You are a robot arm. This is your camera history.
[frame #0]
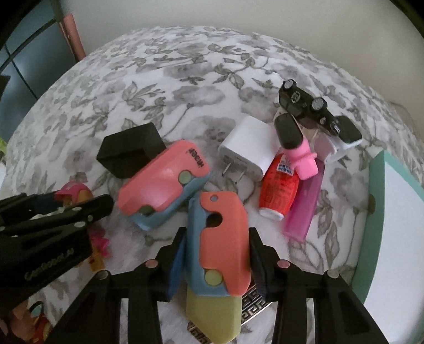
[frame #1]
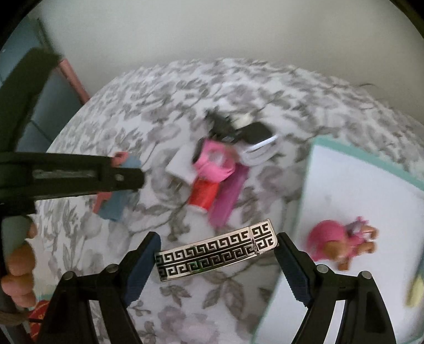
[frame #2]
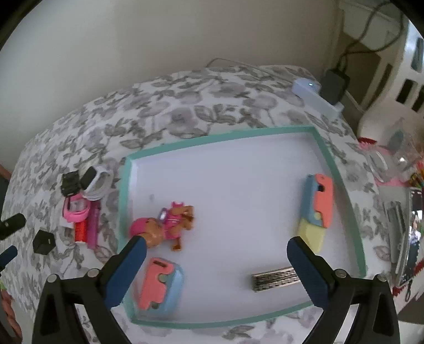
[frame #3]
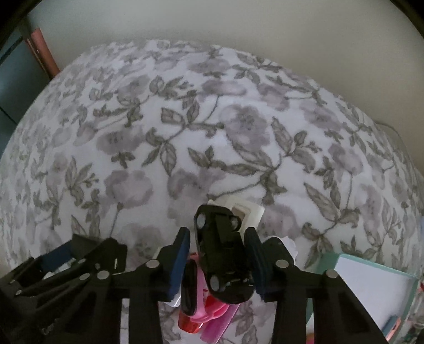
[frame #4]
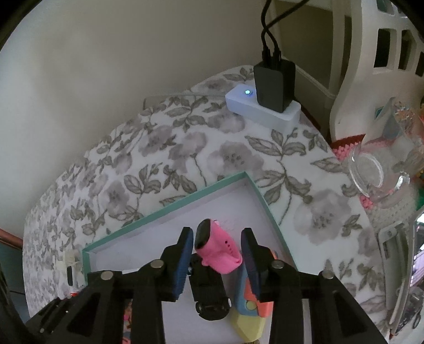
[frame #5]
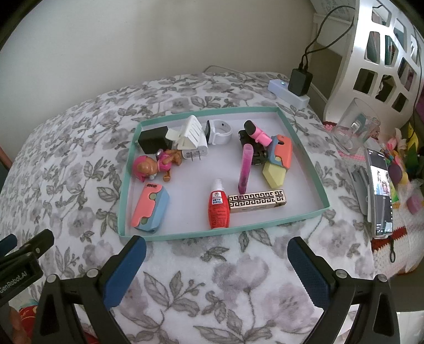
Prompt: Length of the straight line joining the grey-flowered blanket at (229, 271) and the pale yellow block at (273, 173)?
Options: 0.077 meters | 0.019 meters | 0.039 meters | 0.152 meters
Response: 0.152 meters

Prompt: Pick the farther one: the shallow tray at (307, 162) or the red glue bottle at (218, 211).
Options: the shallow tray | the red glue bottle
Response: the shallow tray

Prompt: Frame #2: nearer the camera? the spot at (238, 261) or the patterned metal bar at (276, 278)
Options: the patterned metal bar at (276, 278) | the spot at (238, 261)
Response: the patterned metal bar at (276, 278)

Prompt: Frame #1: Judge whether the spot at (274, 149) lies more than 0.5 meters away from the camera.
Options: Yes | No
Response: No

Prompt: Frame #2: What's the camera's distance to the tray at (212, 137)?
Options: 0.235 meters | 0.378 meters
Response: 0.235 meters

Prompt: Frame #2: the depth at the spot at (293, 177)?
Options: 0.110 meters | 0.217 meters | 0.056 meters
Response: 0.217 meters

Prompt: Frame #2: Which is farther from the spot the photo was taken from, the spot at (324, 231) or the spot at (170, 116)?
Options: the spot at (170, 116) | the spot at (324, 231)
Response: the spot at (170, 116)

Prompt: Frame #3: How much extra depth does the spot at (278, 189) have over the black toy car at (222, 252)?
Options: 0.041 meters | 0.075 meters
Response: 0.075 meters

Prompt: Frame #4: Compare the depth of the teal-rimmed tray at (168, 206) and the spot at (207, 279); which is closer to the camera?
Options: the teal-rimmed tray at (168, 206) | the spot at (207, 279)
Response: the spot at (207, 279)

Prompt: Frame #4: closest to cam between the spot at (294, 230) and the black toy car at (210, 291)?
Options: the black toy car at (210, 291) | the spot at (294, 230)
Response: the black toy car at (210, 291)

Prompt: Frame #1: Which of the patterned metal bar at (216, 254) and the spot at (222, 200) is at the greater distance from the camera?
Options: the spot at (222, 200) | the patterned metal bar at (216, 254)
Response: the spot at (222, 200)

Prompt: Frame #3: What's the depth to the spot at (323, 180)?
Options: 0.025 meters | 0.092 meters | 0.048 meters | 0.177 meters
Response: 0.177 meters

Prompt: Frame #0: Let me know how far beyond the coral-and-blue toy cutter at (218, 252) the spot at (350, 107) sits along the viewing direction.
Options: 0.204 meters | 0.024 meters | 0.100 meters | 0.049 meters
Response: 0.100 meters

